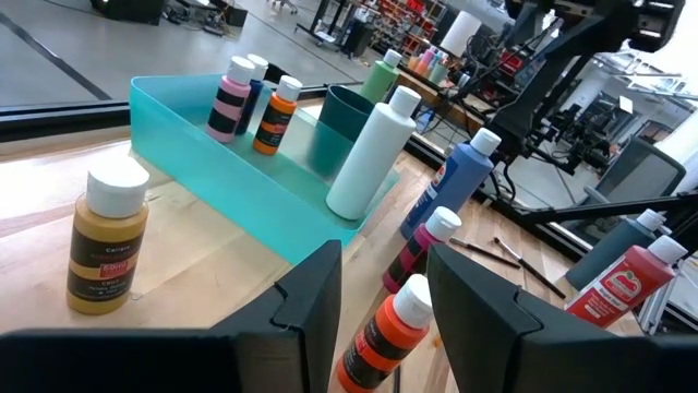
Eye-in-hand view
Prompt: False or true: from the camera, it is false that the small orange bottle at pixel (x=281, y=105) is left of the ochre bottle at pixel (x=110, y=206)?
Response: true

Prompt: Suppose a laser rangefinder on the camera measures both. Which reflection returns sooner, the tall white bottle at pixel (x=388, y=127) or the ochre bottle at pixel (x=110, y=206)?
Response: the ochre bottle

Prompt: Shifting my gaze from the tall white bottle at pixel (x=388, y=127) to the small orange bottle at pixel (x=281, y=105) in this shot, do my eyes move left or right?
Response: left

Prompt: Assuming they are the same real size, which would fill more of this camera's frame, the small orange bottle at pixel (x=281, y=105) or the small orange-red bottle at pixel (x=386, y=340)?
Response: the small orange-red bottle

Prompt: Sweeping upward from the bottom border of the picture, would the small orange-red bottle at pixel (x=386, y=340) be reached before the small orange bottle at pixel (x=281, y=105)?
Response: yes

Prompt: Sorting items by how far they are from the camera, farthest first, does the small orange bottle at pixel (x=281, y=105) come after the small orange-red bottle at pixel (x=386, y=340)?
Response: no

